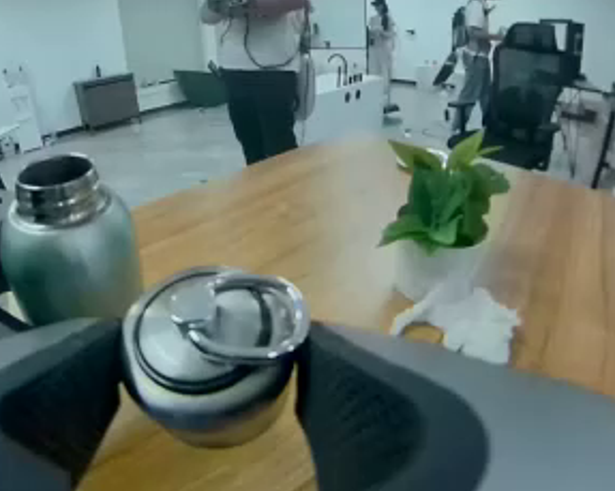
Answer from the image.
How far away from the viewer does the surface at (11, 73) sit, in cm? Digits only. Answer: 234.3
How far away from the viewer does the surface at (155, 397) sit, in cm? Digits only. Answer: 9.3
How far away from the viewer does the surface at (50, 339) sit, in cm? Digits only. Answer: 7.5
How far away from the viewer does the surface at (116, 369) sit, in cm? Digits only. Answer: 9.8
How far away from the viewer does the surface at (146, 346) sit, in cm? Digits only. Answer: 9.6
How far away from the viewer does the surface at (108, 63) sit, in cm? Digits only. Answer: 317.9
